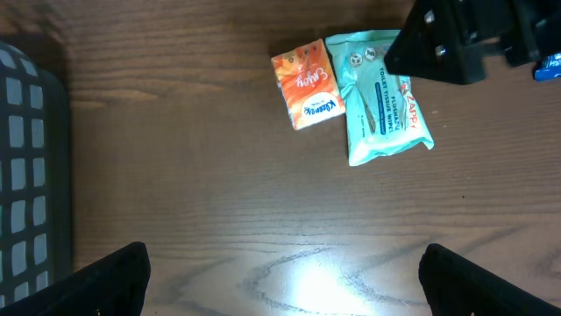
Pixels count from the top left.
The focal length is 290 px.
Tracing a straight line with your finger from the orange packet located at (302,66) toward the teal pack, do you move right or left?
right
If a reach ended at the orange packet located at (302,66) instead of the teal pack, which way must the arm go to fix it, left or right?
right
